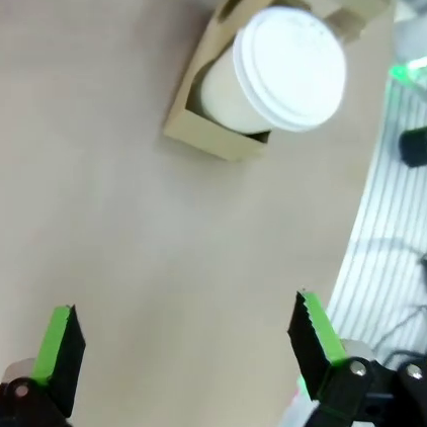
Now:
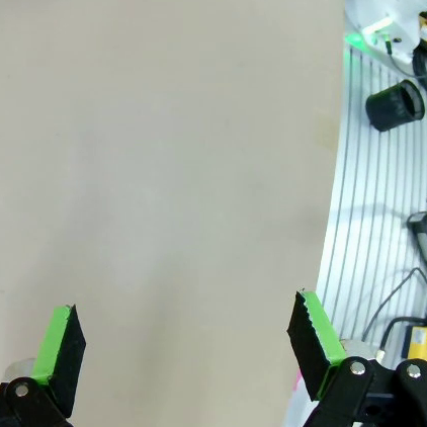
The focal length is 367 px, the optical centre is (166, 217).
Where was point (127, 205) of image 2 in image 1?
[160, 221]
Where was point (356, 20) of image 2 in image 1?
[403, 53]
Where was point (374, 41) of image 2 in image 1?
[417, 77]
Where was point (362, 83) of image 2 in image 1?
[399, 117]
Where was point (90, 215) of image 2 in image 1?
[124, 225]
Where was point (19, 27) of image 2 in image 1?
[74, 32]
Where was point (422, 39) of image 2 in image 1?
out of view
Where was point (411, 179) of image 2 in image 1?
out of view
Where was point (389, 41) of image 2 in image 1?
out of view
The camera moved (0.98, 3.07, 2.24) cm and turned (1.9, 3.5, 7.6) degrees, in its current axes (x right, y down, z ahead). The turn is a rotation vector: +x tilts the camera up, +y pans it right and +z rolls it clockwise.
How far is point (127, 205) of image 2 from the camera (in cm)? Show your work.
Same point in image 1: (160, 221)
Lens distortion: small
Corrected for the turn = (160, 221) rotated by (-1.9, -3.5, -7.6) degrees = (139, 235)
Parallax in y = 235 - 205 = 30 px
Pixels from centre = 235 - 217 = 18 px
Depth = (focal length * move down - pixels from centre * move ahead) / parallax = (367 * 3.07 - 18 * 2.24) / 30 = (1126.69 - 40.32) / 30 = 1086.37 / 30 = 36.2 cm
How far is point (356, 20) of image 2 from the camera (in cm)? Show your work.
Same point in image 1: (403, 53)
Lens distortion: too large to triangulate
Depth ~ 63.7 cm
